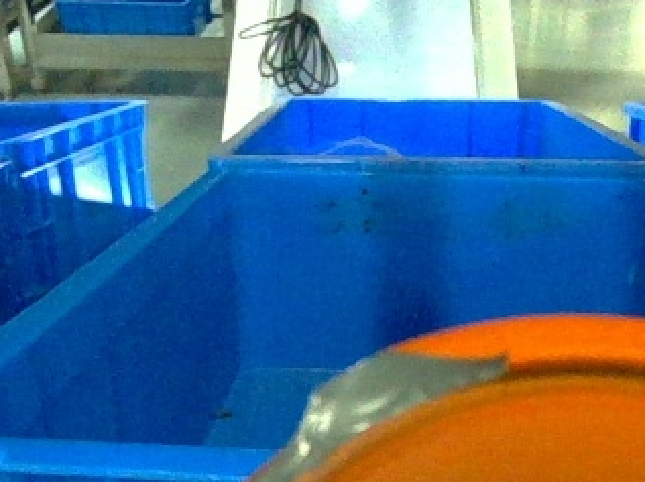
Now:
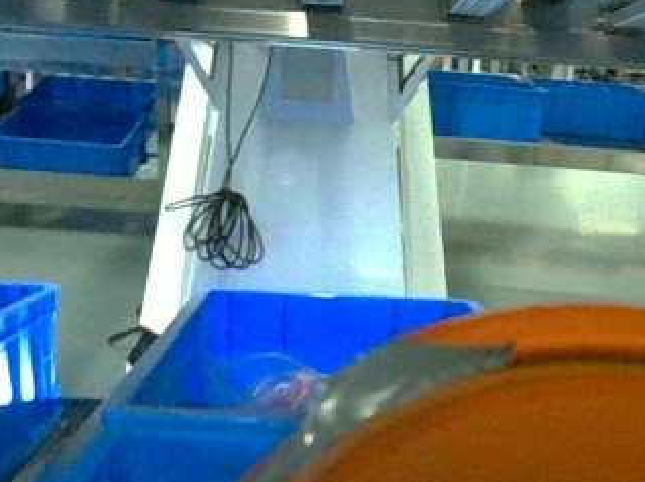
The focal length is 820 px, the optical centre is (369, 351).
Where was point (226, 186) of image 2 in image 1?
[298, 8]
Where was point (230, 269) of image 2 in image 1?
[307, 93]
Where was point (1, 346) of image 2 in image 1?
[100, 147]
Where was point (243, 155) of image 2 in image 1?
out of view
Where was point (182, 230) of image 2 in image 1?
[257, 58]
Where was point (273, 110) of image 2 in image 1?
out of view
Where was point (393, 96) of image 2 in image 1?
out of view
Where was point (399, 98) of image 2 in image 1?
out of view
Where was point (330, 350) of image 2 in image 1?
[409, 154]
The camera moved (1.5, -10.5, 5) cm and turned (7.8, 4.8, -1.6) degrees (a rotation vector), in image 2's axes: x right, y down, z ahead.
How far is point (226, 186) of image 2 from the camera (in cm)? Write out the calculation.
In image 1: (298, 8)
Lens distortion: small
Without the rotation = (298, 8) rotated by (-7.8, -4.8, 1.6) degrees = (241, 127)
Disparity in y = 127 − 186 = -59 px
Pixels from centre = 127 − 351 = -224 px
Depth = (focal length × move down − pixels from centre × move ahead) / disparity = (820 × (-10.5) − (-224) × 5) / (-59) = (-8610 − (-1120)) / (-59) = -7490 / (-59) = 126.9 cm
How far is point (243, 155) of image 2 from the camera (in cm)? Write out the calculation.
In image 1: out of view, so can't triangulate
Estimated depth ≈ 130.2 cm
